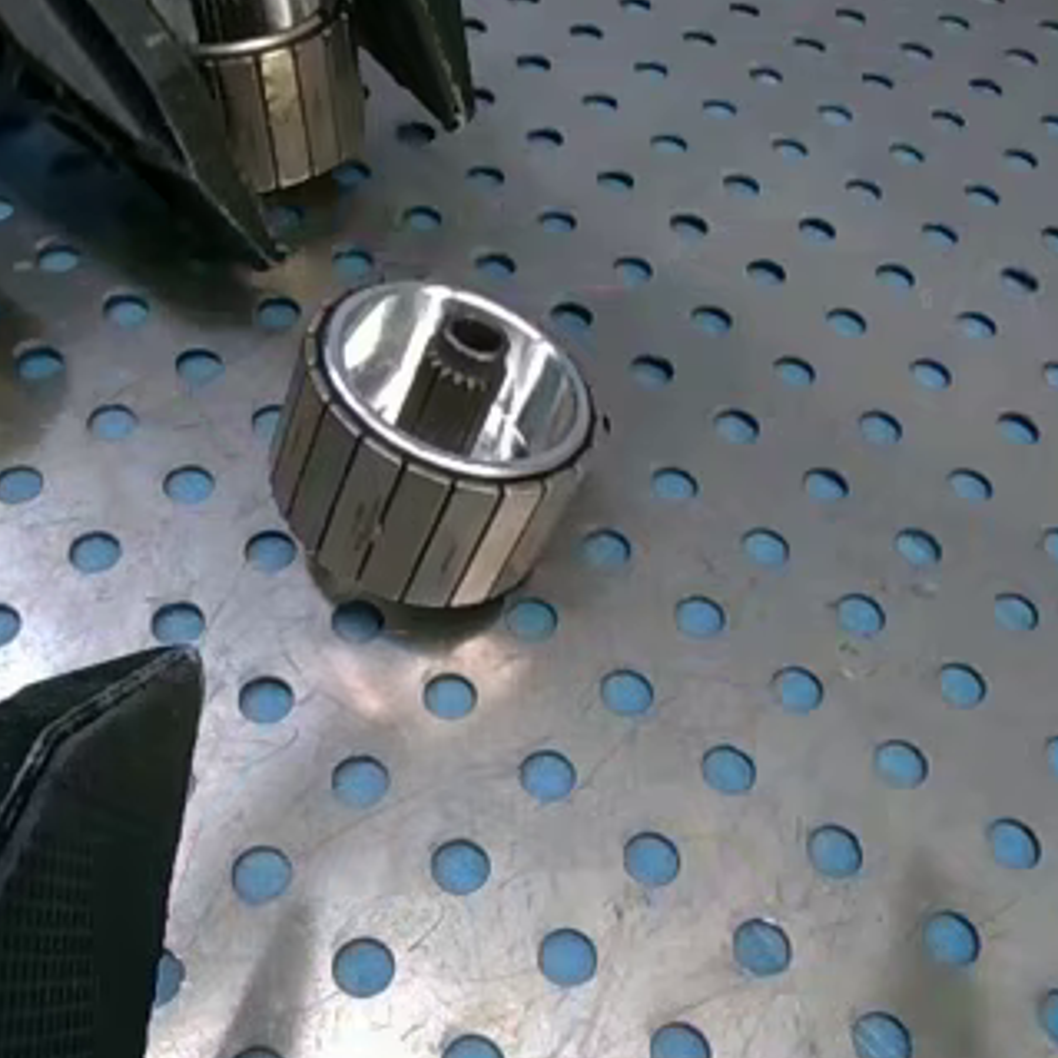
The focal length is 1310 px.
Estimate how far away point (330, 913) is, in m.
0.137
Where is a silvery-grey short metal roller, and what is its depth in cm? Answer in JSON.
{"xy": [432, 446], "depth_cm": 14.1}
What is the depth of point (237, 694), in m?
0.152
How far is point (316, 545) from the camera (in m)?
0.152
